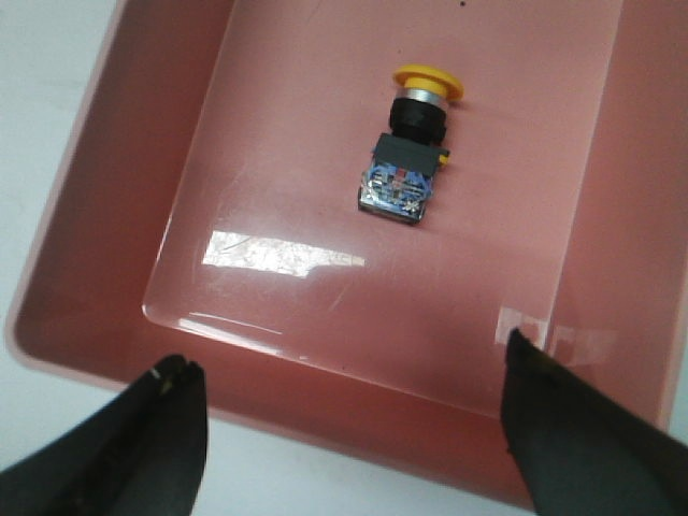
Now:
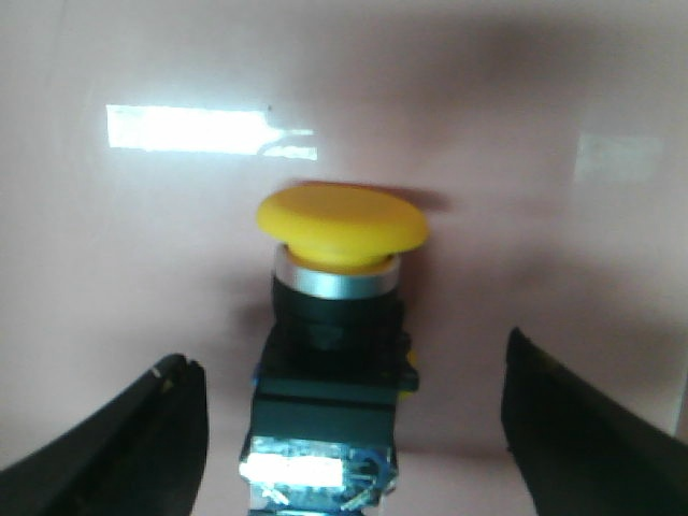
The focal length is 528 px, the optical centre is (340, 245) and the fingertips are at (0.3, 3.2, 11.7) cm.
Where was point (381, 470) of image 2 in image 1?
[425, 190]
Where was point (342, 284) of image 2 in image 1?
[427, 95]
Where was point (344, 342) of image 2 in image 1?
[422, 124]
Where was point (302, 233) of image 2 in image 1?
[416, 68]
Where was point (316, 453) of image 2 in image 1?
[398, 173]
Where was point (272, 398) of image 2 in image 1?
[385, 143]
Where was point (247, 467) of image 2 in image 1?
[365, 176]
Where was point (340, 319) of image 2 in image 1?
[424, 111]
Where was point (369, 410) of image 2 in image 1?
[426, 156]
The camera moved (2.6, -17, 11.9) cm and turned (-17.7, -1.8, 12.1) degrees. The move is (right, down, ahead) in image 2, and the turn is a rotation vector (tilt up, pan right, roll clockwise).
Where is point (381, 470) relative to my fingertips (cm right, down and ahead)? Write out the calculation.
Match in image 1: (425, 190)
Lens distortion: small
With the camera's turn undone = (425, 190) rotated by (17.7, 1.8, -12.1) degrees = (418, -7)
Disparity in y = -7 - 470 = -477 px
Pixels from centre = -7 - 245 = -252 px
Depth = (focal length · move down - pixels from centre · move ahead) / disparity = (528 · (-17) - (-252) · 11.9) / (-477) = (-8976 - (-2998.8)) / (-477) = -5977.2 / (-477) = 12.5 cm
Right of the camera = (x - centre x) · depth / focal length = (381 - 340) · 12.5 / 528 = 1.0 cm
Down from the camera = (y - centre y) · depth / focal length = (470 - 245) · 12.5 / 528 = 5.3 cm
From the fingertips = (right, down, depth) - fingertips = (1.0, 5.3, 12.5) - (0.3, 3.2, 11.7) = (0.7, 2.1, 0.8) cm
Is that point where the fingertips would close? no
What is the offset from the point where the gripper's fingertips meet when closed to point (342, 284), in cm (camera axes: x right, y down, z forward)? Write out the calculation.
Match in image 1: (427, 95)
Lens distortion: small
With the camera's turn undone = (427, 95) rotated by (17.7, 1.8, -12.1) degrees = (401, -126)
Disparity in y = -126 - 284 = -410 px
Pixels from centre = -126 - 245 = -371 px
Depth = (focal length · move down - pixels from centre · move ahead) / disparity = (528 · (-17) - (-371) · 11.9) / (-410) = (-8976 - (-4414.9)) / (-410) = -4561.1 / (-410) = 11.1 cm
Right of the camera = (x - centre x) · depth / focal length = (342 - 340) · 11.1 / 528 = 0.0 cm
Down from the camera = (y - centre y) · depth / focal length = (284 - 245) · 11.1 / 528 = 0.8 cm
From the fingertips = (right, down, depth) - fingertips = (0.0, 0.8, 11.1) - (0.3, 3.2, 11.7) = (-0.3, -2.4, -0.6) cm
Is that point where the fingertips would close? no
